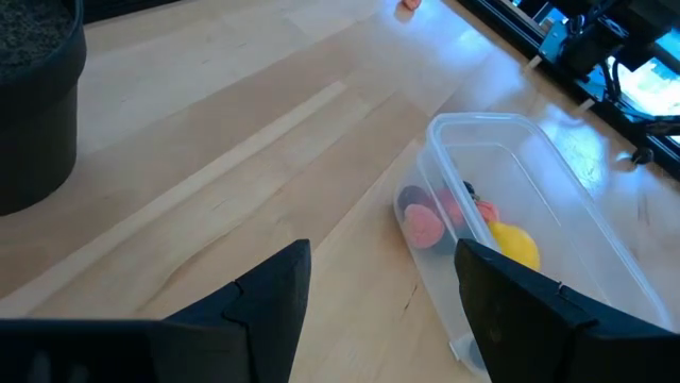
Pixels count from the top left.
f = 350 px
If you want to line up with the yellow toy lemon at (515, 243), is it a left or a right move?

right

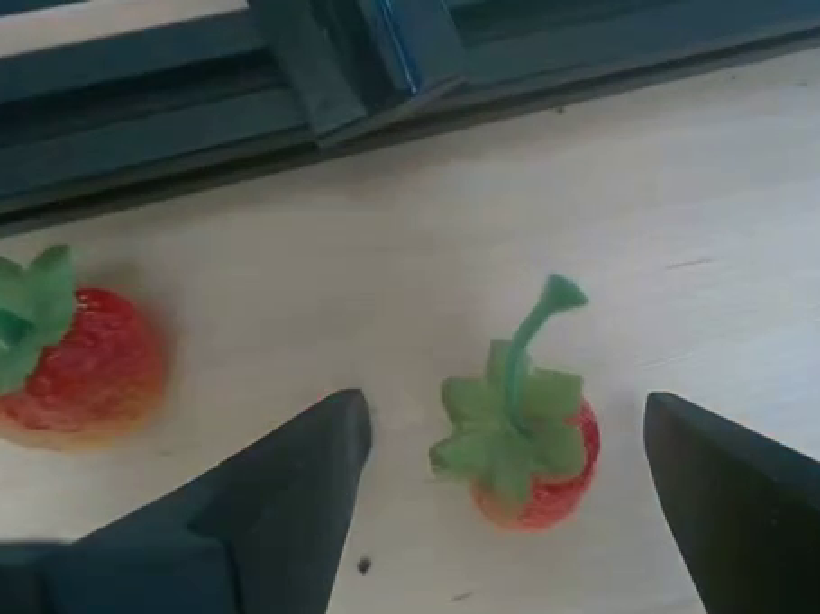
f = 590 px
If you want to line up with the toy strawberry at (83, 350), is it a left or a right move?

left

